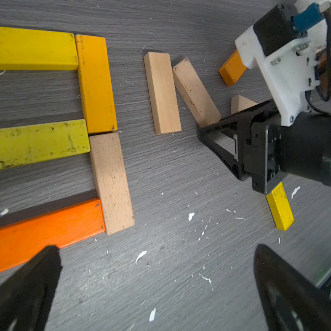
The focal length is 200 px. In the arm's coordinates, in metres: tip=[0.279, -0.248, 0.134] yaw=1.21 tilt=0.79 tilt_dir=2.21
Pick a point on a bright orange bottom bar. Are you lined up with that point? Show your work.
Bright orange bottom bar: pixel (42, 236)
Spot straight below the gripper: (97, 221)
Gap right in the picture: about -0.044 m
Gap up in the picture: about -0.007 m
Picture right, in the arm's axes = (cos(yaw), sin(yaw)) = (cos(1.21), sin(1.21)) = (0.353, 0.936)
Picture up, in the arm's axes = (-sin(yaw), cos(yaw)) = (-0.936, 0.353)
Move = gap right * picture right + gap up * picture up = -0.044 * (0.353, 0.936) + (-0.007) * (-0.936, 0.353) = (-0.009, -0.044) m
Goal = tip + move = (0.279, -0.248) + (-0.009, -0.044) = (0.270, -0.292) m
Length of the move = sqrt((-0.009)^2 + (-0.044)^2) = 0.045 m
Lined up (within 0.02 m)? 0.045 >= 0.02, so no
